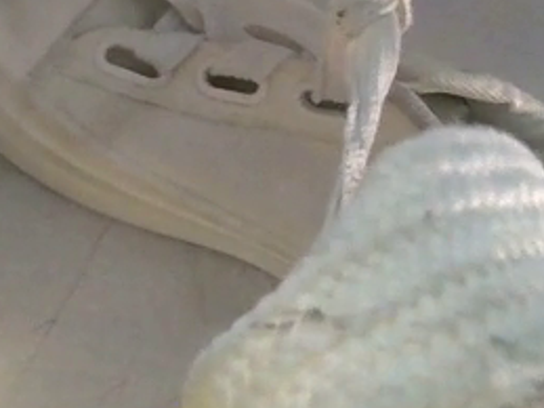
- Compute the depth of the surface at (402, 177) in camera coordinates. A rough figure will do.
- Approximately 6 centimetres.
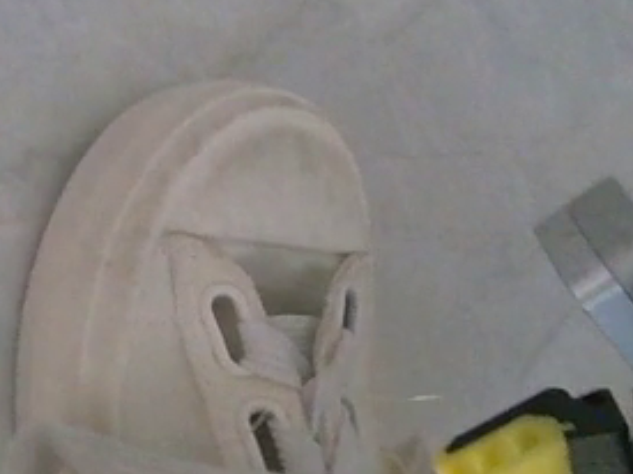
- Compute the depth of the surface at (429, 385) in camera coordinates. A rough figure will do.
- Approximately 34 centimetres.
